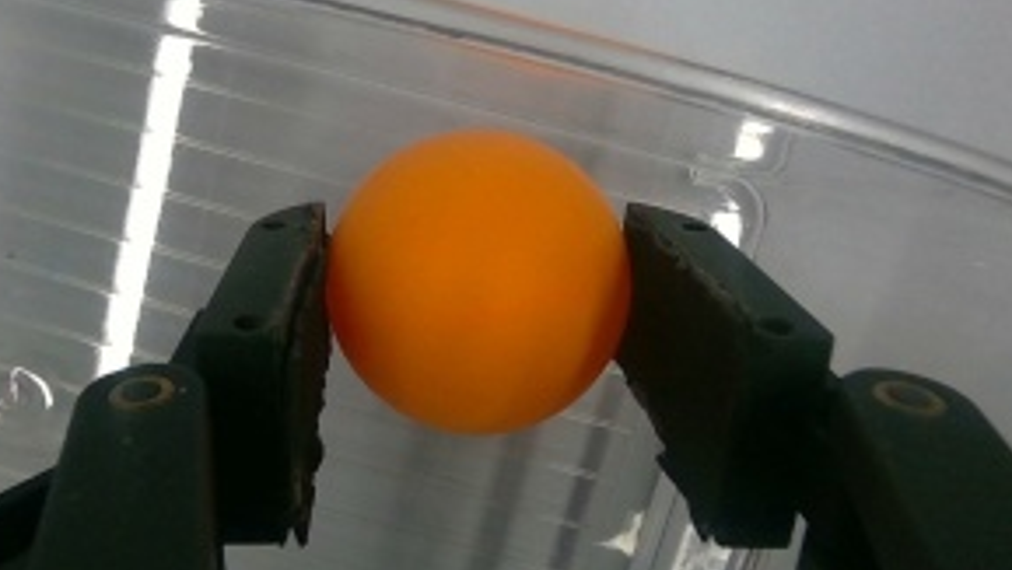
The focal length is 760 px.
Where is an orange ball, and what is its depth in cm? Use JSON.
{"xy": [477, 278], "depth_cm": 7.8}
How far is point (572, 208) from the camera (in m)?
0.09
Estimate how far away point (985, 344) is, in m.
0.14
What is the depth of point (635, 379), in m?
0.09
